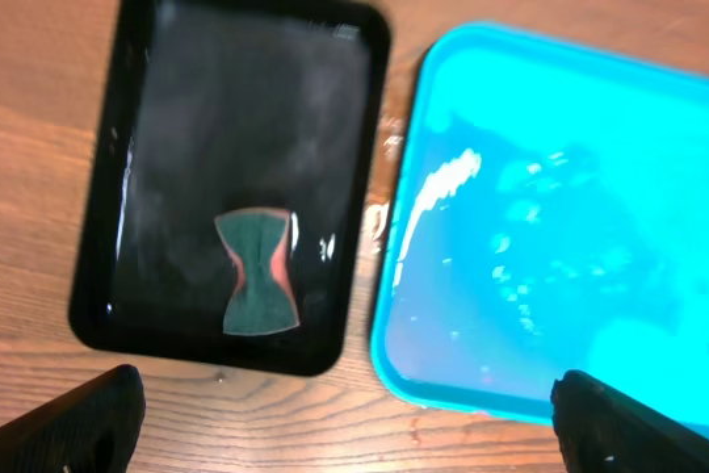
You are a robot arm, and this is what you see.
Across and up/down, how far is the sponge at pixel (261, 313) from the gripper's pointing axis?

left: 62 mm and down: 110 mm

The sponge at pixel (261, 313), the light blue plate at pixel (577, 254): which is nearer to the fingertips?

sponge

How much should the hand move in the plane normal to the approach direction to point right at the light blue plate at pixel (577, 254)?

right: 192 mm and down: 98 mm

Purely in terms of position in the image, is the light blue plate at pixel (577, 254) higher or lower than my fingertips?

higher

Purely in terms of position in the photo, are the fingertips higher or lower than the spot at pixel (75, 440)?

higher

